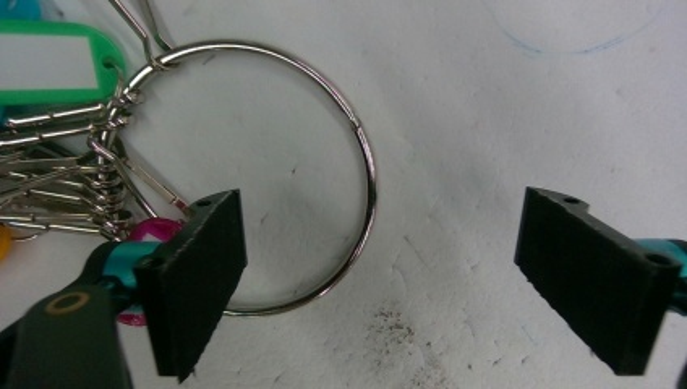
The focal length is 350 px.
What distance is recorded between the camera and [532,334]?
12.3cm

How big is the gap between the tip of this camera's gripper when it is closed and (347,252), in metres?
0.014

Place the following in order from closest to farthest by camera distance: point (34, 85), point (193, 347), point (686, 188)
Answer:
point (193, 347)
point (34, 85)
point (686, 188)

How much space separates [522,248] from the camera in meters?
0.092

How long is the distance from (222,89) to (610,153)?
0.413 ft

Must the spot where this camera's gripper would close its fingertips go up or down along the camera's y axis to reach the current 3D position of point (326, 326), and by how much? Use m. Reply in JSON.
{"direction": "down", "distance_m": 0.037}

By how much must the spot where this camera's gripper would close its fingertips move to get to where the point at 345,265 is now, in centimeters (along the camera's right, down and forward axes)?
(-0.8, 1.5, 0.5)

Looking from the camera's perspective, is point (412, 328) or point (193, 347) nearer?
point (193, 347)

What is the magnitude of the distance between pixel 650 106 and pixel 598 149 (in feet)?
0.068

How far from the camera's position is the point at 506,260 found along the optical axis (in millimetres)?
119

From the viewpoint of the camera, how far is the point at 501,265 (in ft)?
0.391

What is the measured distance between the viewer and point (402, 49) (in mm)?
107

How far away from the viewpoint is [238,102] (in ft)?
0.354

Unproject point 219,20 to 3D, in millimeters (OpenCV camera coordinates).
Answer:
(-36, -52, 104)

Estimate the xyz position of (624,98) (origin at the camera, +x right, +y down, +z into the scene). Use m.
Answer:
(0.090, -0.031, 0.112)

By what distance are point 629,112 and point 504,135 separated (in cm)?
4.1

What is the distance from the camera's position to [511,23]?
107mm

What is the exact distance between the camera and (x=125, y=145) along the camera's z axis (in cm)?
10.8

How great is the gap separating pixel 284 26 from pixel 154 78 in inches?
1.66

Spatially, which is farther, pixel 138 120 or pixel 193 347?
pixel 138 120

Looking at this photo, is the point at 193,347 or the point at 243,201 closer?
the point at 193,347

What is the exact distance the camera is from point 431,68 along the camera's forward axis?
108 mm

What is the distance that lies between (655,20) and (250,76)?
0.414ft

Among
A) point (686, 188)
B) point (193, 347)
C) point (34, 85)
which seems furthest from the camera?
point (686, 188)

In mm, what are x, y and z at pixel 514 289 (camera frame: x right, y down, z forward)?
(59, 32, 121)

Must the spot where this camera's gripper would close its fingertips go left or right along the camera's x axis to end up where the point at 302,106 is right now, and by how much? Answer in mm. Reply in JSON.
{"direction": "left", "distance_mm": 21}

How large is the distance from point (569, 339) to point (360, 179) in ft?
0.311
